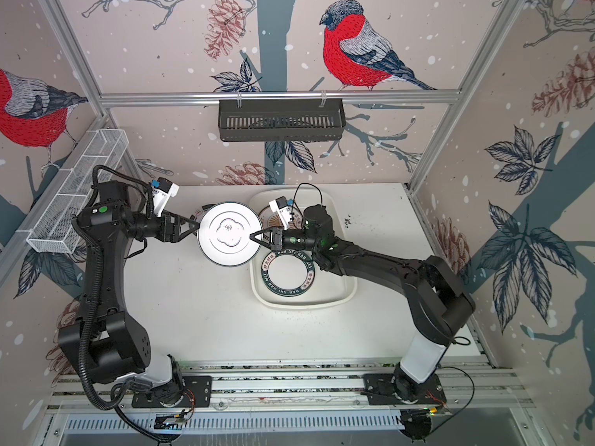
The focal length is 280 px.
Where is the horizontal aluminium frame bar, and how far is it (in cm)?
(108, 98), 94.1 cm
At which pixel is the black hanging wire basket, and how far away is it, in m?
(239, 122), 0.955 m
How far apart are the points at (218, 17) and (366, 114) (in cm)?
58.3
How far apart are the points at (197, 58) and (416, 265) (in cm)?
83.1
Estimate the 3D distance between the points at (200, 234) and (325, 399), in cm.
53.9
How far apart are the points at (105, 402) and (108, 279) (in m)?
0.171
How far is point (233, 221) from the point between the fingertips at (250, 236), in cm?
6.4
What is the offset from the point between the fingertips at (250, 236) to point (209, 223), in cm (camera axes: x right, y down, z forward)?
-11.2, -3.7, -1.9
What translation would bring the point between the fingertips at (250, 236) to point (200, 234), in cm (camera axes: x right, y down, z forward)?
-13.1, -0.8, -3.5
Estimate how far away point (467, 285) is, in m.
0.946
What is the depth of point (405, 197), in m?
1.204
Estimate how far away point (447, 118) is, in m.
0.998
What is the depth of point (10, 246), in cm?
61.4
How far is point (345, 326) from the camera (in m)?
0.860
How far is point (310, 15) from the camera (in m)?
0.802
